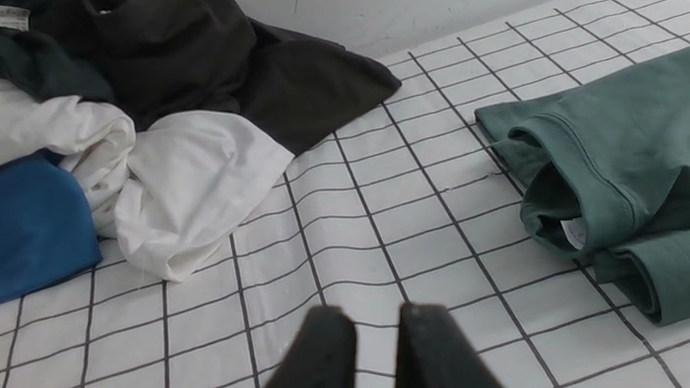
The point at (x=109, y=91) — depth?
26.4in.
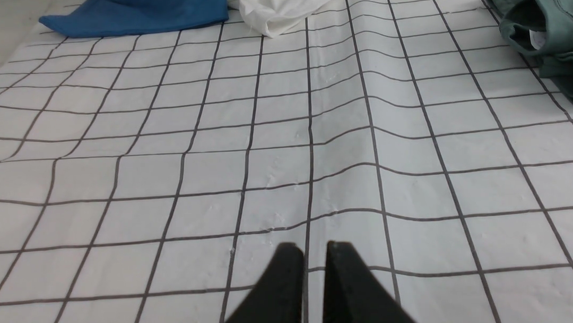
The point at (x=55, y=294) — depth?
11.4in.
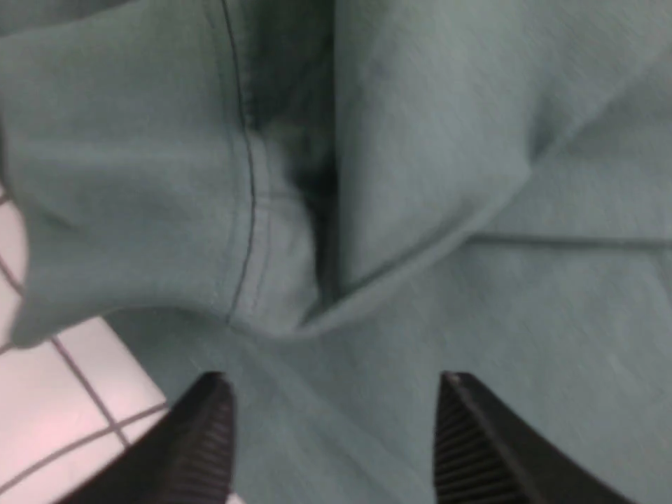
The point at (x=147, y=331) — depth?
7.6in.
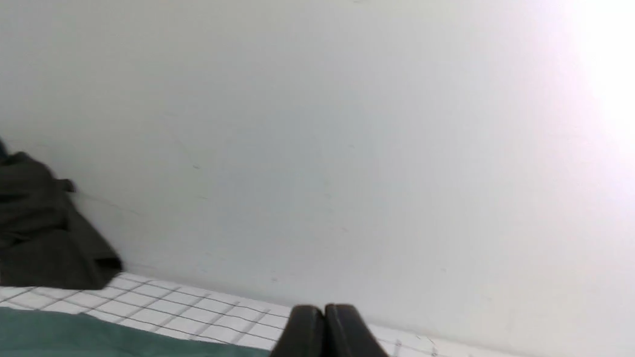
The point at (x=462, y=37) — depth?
24.7in.
